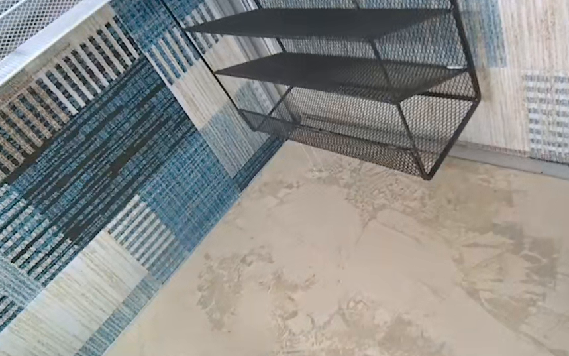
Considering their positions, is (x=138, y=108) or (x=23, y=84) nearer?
(x=23, y=84)

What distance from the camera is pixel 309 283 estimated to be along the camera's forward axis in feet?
1.839

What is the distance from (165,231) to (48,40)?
0.341 m

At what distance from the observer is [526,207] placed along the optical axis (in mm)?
485

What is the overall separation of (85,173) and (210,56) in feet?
0.867

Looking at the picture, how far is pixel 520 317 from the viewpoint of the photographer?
410mm

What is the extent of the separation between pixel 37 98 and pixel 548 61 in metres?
0.619

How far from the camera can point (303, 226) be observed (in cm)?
63.5

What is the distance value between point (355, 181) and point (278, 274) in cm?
16.8

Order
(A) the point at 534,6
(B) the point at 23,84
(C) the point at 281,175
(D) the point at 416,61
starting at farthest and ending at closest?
(C) the point at 281,175 → (B) the point at 23,84 → (D) the point at 416,61 → (A) the point at 534,6

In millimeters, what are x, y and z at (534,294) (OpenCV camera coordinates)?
(242, 105, 419)

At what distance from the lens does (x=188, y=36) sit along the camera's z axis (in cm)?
71.4

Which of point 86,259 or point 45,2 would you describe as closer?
point 45,2

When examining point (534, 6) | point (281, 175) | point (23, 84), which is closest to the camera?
point (534, 6)

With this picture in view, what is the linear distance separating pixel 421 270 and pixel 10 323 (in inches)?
22.21

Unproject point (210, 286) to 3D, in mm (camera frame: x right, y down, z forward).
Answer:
(-106, 147, 645)

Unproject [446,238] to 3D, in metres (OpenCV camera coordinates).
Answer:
(0.188, 0.066, 0.508)

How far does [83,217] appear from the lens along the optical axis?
673 millimetres

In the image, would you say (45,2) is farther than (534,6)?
Yes

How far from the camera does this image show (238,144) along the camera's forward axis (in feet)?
2.709

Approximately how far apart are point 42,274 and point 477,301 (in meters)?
0.580

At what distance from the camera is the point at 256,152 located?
2.805 ft

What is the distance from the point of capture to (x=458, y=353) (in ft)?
1.362
